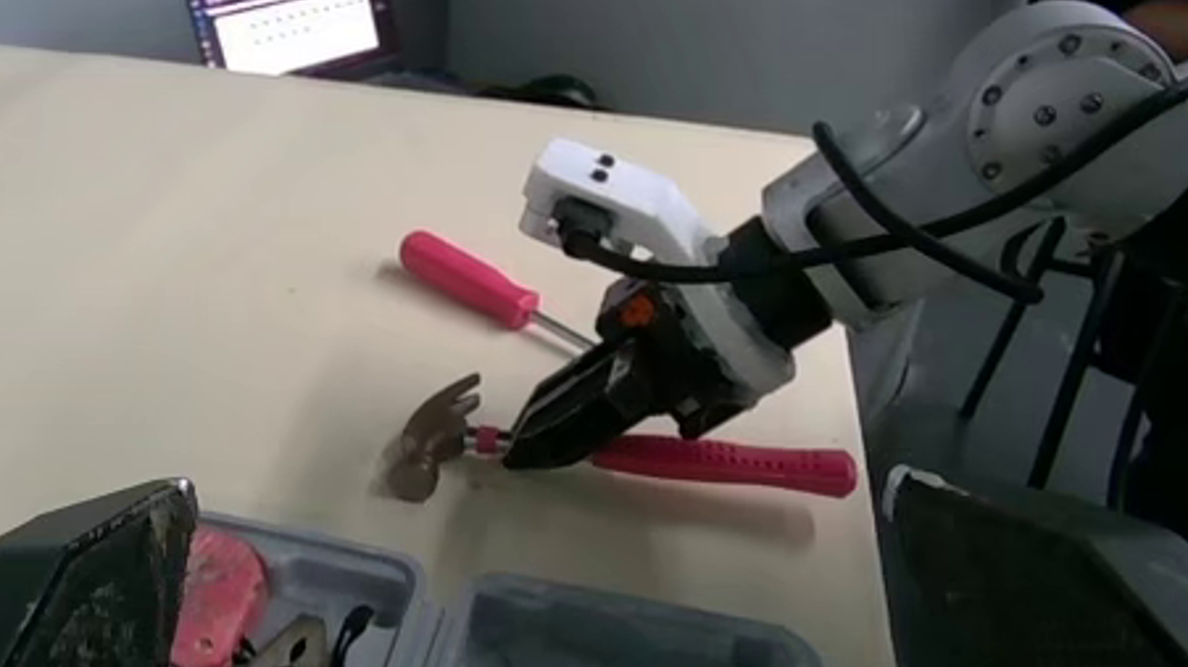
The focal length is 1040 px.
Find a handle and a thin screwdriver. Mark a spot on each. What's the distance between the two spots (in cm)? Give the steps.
Handle: pixel (825, 473), depth: about 39.0 cm
Thin screwdriver: pixel (433, 259), depth: about 52.3 cm
Gap across the image: about 17.9 cm
Depth gap = 52.3 - 39.0 = 13.3 cm
Straight-line distance = sqrt(gap across the image^2 + depth gap^2) = sqrt(17.9^2 + 13.3^2) = 22.3 cm
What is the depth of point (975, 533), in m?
0.087
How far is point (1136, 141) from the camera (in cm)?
28.6
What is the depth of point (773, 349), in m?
0.366
